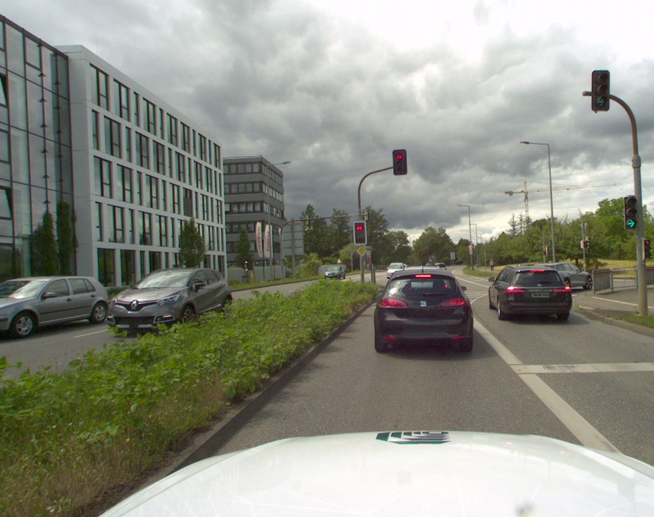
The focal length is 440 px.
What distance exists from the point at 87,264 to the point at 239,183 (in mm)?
44991

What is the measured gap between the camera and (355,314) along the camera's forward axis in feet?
41.7

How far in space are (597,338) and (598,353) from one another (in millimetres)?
1597

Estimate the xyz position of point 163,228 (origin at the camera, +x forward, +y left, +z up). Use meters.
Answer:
(47.49, 15.47, 2.87)

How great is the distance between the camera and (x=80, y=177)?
37.1 metres

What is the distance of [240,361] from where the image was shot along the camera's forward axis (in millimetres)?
5911

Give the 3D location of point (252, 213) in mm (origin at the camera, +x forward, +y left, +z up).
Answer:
(79158, 11758, 7462)

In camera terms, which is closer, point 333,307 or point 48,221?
point 333,307

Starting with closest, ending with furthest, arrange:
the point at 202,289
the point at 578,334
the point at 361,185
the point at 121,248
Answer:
the point at 578,334
the point at 202,289
the point at 361,185
the point at 121,248

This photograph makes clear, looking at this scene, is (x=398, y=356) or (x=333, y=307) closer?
(x=398, y=356)

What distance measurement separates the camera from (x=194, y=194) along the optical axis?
2119 inches

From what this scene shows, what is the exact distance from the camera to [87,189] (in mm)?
37075

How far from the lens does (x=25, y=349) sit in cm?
1017

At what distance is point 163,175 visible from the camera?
4767cm

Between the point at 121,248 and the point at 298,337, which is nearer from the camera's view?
the point at 298,337

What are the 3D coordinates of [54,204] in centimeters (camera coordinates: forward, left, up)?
(3686, 1944, 387)

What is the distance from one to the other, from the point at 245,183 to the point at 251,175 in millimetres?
1593

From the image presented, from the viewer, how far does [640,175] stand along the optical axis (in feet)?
32.5

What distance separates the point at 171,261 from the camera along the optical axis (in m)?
47.9

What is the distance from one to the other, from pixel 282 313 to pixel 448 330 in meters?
3.71

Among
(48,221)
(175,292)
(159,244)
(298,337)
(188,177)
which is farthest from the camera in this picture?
(188,177)

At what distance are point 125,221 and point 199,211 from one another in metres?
13.8

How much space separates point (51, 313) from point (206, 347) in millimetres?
8309
